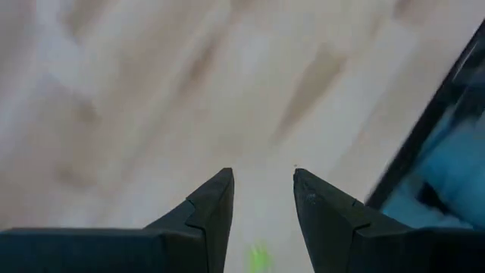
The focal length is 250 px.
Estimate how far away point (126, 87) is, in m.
0.223
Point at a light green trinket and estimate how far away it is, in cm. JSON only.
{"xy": [258, 257], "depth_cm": 25.2}
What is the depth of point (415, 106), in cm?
26.8
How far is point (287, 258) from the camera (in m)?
0.257
